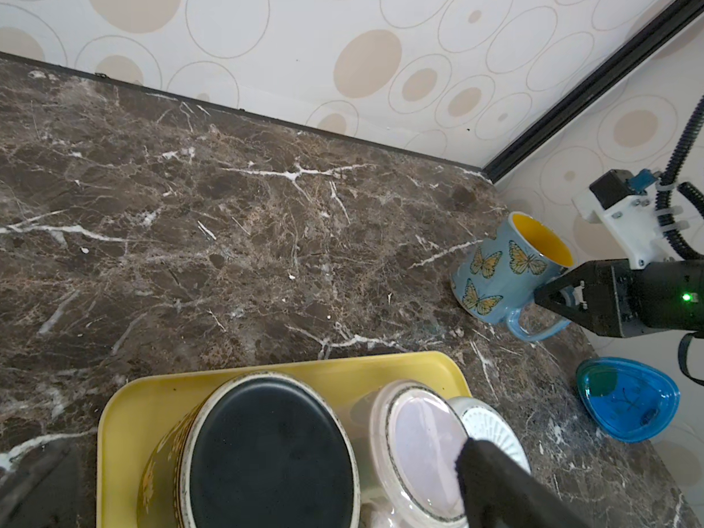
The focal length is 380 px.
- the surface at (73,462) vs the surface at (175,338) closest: The surface at (73,462).
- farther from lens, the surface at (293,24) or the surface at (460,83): The surface at (460,83).
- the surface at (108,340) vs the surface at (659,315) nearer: The surface at (108,340).
